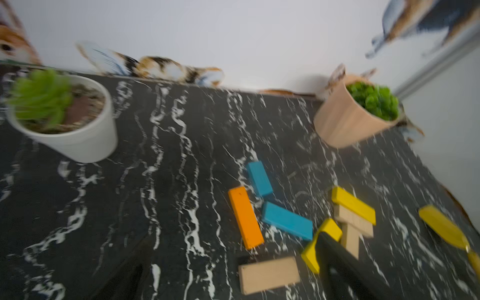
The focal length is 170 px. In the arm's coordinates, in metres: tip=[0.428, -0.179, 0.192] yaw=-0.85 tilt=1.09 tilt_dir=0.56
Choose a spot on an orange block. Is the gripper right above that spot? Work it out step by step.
Orange block: at (252, 236)
Going straight down, the gripper lands at: (197, 257)
Offset right in the picture ≈ 0.079 m
Offset up in the picture ≈ 0.026 m
Picture right, in the arm's axes = (cos(yaw), sin(yaw)) = (cos(-0.85), sin(-0.85)) = (0.660, -0.751)
Picture up, in the arm's axes = (-sin(yaw), cos(yaw)) = (0.751, 0.660)
Move = offset right × picture right + offset up × picture up = 0.079 × (0.660, -0.751) + 0.026 × (0.751, 0.660) = (0.072, -0.042) m
Target = tip + move = (0.428, -0.179) + (0.072, -0.042) = (0.500, -0.221) m
Distance to move = √(0.072² + (-0.042)²) = 0.083 m
Lined up (within 0.02 m)? 0.083 ≥ 0.02, so no
